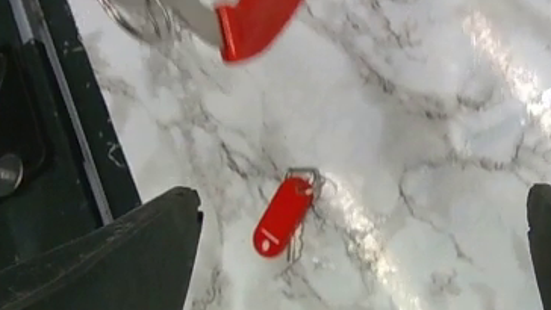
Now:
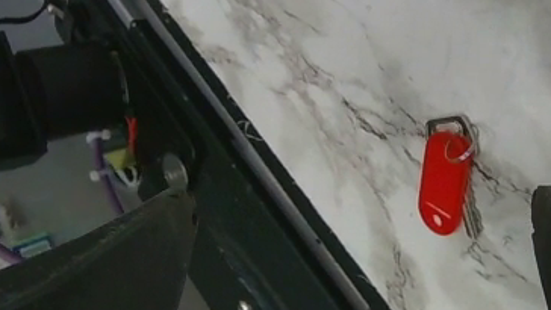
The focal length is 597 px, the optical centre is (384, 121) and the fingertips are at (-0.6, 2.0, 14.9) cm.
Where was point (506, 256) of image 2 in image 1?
[312, 279]
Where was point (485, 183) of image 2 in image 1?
[314, 221]
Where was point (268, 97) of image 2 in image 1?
[151, 128]
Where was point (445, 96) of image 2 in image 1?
[307, 154]
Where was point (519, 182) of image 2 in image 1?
[341, 222]
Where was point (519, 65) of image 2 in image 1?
[367, 143]
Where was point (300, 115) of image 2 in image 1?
[175, 148]
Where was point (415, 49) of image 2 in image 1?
[297, 118]
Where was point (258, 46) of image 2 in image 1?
[161, 87]
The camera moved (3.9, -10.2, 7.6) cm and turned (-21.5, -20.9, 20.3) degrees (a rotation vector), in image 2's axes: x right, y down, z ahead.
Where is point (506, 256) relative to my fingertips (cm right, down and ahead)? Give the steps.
Match in image 1: (312, 279)
Lens distortion: small
Without the rotation = (312, 279) rotated by (21.5, 20.9, -20.3) degrees = (550, 30)
Parallax in y = 30 - 256 = -226 px
Pixels from centre = 30 - 121 = -91 px
Depth = (focal length * move down - pixels from centre * move ahead) / parallax = (597 * (-10.2) - (-91) * 7.6) / (-226) = (-6089.4 - (-691.6)) / (-226) = -5397.8 / (-226) = 23.9 cm
Right of the camera = (x - centre x) * depth / focal length = (506 - 384) * 23.9 / 597 = 4.9 cm
Down from the camera = (y - centre y) * depth / focal length = (256 - 121) * 23.9 / 597 = 5.4 cm
From the fingertips = (right, down, depth) - fingertips = (4.9, 5.4, 23.9) - (-0.6, 2.0, 14.9) = (5.5, 3.4, 9.0) cm
Between the fingers? no
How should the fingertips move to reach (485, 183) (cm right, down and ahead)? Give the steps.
Match in image 1: (314, 221)
Lens distortion: small
Without the rotation = (314, 221) rotated by (21.5, 20.9, -20.3) degrees = (533, -25)
Parallax in y = -25 - 183 = -208 px
Pixels from centre = -25 - 121 = -146 px
Depth = (focal length * move down - pixels from centre * move ahead) / parallax = (597 * (-10.2) - (-146) * 7.6) / (-208) = (-6089.4 - (-1109.6)) / (-208) = -4979.8 / (-208) = 23.9 cm
Right of the camera = (x - centre x) * depth / focal length = (485 - 384) * 23.9 / 597 = 4.0 cm
Down from the camera = (y - centre y) * depth / focal length = (183 - 121) * 23.9 / 597 = 2.5 cm
From the fingertips = (right, down, depth) - fingertips = (4.0, 2.5, 23.9) - (-0.6, 2.0, 14.9) = (4.6, 0.5, 9.0) cm
Between the fingers? no
